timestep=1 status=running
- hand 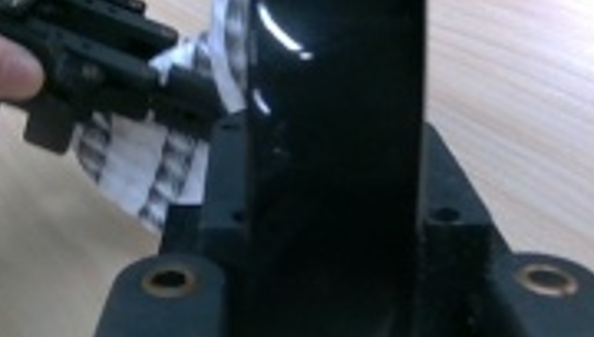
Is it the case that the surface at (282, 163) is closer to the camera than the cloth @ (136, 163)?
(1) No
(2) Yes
2

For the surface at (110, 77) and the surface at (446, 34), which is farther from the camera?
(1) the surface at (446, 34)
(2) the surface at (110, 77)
1

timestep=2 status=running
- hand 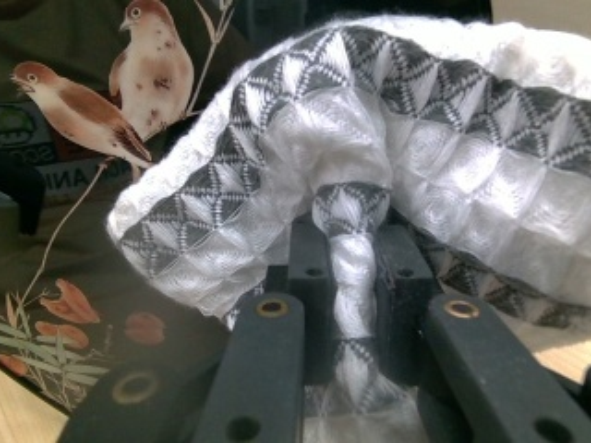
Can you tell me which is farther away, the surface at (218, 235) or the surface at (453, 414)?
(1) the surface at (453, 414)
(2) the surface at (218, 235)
2

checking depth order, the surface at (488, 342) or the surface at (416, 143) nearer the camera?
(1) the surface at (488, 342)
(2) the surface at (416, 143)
1

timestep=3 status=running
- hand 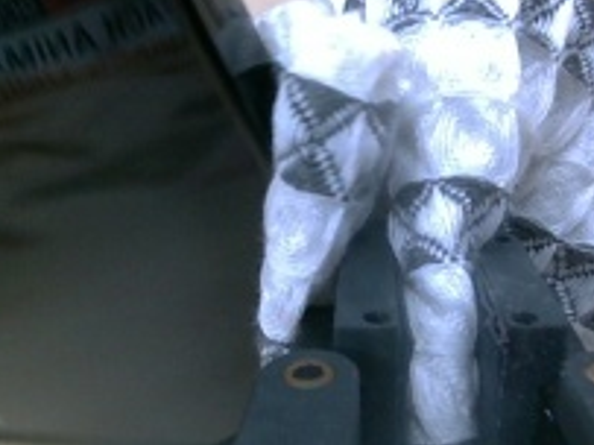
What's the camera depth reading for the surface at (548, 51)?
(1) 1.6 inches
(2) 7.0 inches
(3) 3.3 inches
3

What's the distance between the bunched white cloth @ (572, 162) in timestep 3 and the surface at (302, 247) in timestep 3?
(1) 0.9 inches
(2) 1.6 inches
2

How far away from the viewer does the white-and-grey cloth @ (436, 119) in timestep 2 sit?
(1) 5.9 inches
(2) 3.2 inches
2

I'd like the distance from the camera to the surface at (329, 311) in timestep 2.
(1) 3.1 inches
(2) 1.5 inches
1

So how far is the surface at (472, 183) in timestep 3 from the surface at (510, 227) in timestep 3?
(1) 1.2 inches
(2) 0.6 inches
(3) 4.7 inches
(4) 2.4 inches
2

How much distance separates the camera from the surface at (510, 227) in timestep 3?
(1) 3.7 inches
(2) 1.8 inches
1

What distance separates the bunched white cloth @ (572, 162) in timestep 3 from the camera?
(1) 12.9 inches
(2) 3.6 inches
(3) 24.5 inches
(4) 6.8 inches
2

